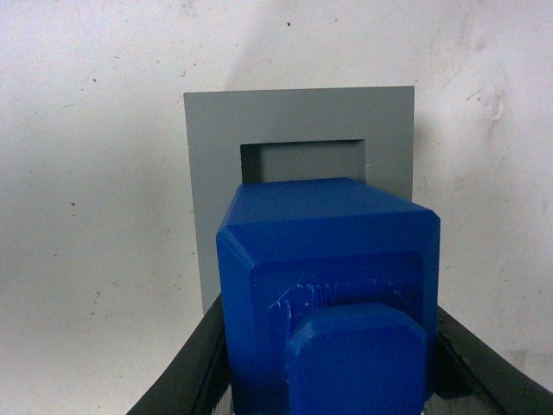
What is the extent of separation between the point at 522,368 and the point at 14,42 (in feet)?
1.33

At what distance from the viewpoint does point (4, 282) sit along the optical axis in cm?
21.8

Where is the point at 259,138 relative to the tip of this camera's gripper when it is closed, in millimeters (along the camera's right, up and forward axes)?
(-15, 52, 38)

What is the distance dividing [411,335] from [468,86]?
0.21m

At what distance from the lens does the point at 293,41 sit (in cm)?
20.8

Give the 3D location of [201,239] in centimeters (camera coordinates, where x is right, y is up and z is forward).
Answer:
(-3.1, -1.2, 14.3)

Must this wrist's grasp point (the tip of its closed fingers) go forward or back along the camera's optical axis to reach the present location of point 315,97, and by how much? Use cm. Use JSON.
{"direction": "forward", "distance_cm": 3.7}

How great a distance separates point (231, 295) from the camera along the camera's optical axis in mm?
69

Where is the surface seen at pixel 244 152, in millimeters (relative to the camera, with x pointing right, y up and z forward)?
(-14, 25, 146)

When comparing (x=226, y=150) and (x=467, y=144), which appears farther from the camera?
(x=467, y=144)

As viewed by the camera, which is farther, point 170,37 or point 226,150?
point 170,37

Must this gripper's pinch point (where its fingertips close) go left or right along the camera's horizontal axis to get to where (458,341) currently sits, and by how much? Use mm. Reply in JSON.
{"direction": "right", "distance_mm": 31}

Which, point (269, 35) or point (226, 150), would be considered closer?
point (226, 150)

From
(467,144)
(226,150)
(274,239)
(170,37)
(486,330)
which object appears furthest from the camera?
(486,330)

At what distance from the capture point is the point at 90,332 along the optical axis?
0.23 metres

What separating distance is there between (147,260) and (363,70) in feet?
0.60

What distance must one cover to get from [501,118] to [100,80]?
0.837 ft

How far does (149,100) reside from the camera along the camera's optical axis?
20.8 cm

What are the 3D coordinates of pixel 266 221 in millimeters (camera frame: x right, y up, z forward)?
(-2, -2, 68)

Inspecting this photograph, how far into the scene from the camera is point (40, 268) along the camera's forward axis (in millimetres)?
218

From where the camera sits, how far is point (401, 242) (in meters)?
0.07

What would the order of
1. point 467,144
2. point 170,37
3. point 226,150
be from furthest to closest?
point 467,144 > point 170,37 > point 226,150

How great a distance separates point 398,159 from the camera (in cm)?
14.7

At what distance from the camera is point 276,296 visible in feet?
0.21

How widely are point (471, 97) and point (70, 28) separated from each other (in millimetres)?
250

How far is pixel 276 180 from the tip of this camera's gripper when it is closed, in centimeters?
6.5

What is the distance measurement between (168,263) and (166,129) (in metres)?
0.09
